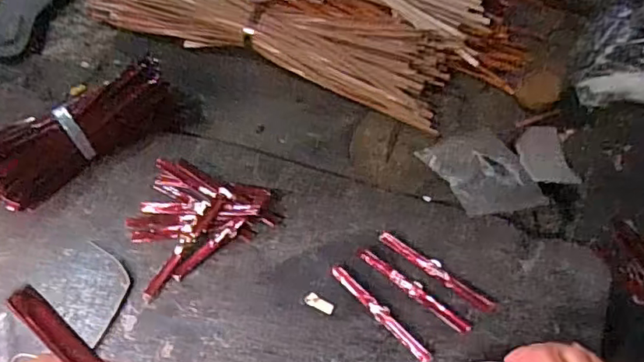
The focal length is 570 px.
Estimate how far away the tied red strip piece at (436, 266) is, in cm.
61.6
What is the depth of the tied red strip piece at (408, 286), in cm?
61.1
